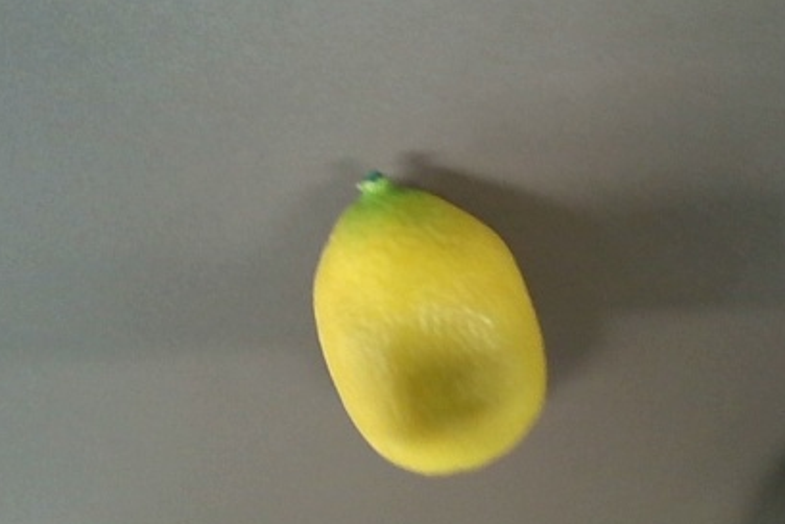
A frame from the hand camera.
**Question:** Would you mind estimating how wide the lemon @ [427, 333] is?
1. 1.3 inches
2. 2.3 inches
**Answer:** 2

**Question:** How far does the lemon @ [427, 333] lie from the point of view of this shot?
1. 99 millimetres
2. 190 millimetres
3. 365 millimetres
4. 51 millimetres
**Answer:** 2

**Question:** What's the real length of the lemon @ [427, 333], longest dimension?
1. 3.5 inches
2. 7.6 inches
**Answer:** 1

